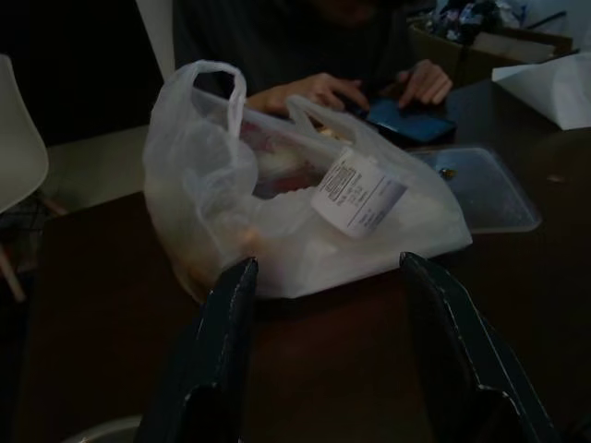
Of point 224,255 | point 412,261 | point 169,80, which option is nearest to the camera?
point 412,261

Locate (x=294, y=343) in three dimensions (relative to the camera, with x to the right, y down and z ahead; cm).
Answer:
(-0.4, 9.3, 29.0)

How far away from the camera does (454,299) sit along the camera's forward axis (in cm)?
8.2

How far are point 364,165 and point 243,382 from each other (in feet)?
0.697

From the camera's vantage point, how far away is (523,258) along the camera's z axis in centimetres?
33.1

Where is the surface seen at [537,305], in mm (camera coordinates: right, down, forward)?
(186, 65, 294)

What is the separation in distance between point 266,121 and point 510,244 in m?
0.248

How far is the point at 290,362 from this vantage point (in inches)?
10.98

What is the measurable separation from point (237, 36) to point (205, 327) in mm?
604

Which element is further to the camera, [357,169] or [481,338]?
[357,169]

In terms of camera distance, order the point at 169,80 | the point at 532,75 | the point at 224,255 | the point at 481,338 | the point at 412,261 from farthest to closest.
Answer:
the point at 532,75
the point at 169,80
the point at 224,255
the point at 412,261
the point at 481,338

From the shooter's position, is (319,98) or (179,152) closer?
(179,152)

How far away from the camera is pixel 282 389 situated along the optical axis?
0.864ft

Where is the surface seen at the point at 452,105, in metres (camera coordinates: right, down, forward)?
(0.232, -0.177, 0.573)

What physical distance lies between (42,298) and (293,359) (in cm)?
24.9

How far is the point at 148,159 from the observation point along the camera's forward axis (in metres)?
0.307

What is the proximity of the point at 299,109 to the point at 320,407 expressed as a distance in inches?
10.27

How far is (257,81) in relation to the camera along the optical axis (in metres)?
0.627

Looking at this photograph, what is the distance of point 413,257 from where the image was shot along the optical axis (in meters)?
0.104

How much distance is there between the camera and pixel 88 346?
1.011 ft

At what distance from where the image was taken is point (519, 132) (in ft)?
1.624

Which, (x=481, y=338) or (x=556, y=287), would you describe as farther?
(x=556, y=287)

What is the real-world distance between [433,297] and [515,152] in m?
0.453
